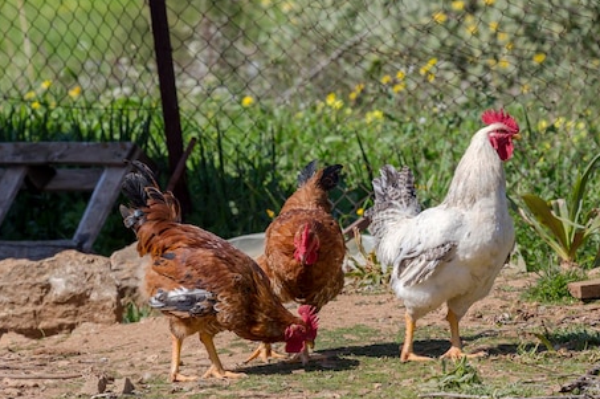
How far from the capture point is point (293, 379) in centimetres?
1008

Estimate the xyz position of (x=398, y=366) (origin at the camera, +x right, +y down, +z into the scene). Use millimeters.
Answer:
(404, 688, 10200)

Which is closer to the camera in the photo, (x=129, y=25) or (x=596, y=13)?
(x=596, y=13)

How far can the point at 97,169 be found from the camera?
49.7 ft

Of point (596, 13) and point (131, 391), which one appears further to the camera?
point (596, 13)

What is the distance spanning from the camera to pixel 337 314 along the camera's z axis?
41.1 ft

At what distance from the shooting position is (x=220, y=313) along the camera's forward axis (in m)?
9.95

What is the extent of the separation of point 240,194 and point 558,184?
2054 millimetres

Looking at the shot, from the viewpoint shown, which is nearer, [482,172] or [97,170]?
[482,172]

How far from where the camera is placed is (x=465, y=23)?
1971 cm

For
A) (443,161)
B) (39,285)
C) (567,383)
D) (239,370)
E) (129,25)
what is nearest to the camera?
(567,383)

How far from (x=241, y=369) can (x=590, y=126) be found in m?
5.29

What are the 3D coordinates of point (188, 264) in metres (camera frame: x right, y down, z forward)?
(-0.46, 0.27, 10.18)

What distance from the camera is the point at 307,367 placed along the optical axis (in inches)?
413

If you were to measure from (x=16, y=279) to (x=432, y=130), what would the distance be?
428 cm

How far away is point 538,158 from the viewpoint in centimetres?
1523

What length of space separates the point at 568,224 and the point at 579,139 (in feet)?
10.00

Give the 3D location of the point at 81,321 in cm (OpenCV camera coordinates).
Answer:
(-116, 65, 1314)

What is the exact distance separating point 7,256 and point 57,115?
4.19 meters

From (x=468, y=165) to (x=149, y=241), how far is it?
1572mm

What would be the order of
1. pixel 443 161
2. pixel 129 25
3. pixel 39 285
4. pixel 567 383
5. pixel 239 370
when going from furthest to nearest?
pixel 129 25 → pixel 443 161 → pixel 39 285 → pixel 239 370 → pixel 567 383

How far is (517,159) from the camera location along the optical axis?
1527 cm

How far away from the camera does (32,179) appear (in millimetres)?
14923
